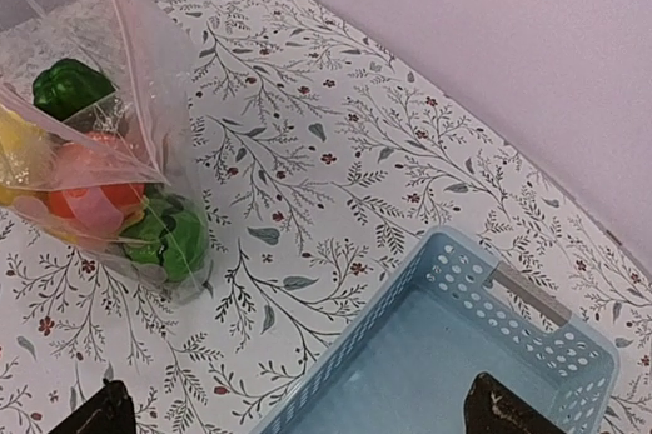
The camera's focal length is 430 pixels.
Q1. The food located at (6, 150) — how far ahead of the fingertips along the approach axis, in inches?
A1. 5.8

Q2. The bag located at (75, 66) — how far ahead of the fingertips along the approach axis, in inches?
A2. 9.6

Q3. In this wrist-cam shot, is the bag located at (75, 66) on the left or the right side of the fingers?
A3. left

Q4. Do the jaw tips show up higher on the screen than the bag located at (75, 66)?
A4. no

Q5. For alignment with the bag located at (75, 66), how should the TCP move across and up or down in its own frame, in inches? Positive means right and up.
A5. [-6.7, 1.8]

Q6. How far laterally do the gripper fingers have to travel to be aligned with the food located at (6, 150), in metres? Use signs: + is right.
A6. -0.177

